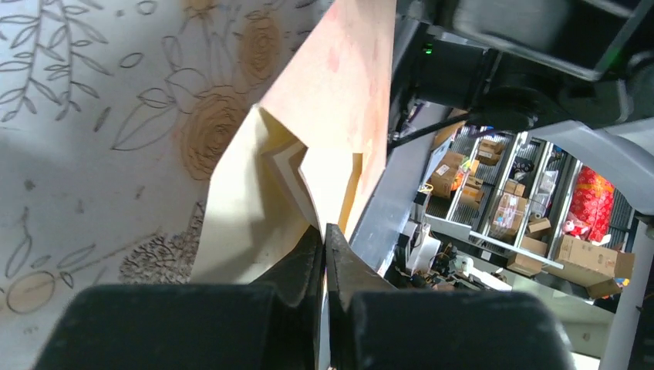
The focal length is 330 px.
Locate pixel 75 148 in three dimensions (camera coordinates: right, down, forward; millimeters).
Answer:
(-69, -11, 89)

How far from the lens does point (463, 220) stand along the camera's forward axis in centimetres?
370.3

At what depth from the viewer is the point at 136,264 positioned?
121 millimetres

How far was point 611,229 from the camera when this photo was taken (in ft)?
10.941

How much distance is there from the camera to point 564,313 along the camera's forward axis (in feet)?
11.152

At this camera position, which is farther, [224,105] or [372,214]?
[372,214]

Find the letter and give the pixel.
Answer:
[239,216]

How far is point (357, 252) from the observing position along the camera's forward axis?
0.431 metres

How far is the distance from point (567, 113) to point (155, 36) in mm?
309

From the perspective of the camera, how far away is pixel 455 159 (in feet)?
12.090

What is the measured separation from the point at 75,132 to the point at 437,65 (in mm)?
315

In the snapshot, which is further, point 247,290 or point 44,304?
point 44,304

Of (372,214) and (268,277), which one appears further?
(372,214)

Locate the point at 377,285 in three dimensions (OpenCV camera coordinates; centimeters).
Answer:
(1.2, 2.3, 8.0)

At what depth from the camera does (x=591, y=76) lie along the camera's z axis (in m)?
0.130

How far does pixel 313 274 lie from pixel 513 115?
0.910 ft

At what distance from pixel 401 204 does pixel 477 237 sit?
3318mm

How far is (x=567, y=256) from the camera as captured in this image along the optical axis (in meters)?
3.133
